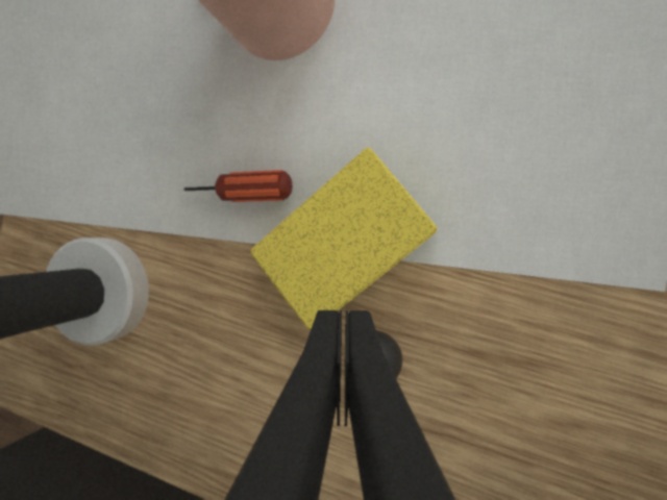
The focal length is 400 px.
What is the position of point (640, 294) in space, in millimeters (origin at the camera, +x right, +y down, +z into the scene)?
(198, 29, 258)

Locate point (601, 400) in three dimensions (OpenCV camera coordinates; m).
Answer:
(0.178, 0.100, 0.265)

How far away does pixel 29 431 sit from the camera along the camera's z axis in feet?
3.80

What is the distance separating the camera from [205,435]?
0.33 m

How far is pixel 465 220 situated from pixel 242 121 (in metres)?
0.19

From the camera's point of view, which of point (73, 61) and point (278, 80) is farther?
point (73, 61)

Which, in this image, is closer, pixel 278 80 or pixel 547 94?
pixel 547 94

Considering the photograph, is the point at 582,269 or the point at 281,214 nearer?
the point at 582,269

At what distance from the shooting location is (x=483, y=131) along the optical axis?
0.28 metres

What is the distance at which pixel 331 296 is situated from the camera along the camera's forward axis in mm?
275

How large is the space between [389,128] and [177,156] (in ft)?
0.57

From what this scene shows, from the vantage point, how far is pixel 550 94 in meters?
0.26

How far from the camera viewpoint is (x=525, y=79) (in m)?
0.27

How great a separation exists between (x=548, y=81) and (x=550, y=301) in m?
0.15

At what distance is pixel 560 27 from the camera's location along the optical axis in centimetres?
26.2

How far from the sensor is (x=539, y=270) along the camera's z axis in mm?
269

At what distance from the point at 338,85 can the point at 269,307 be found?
0.582ft
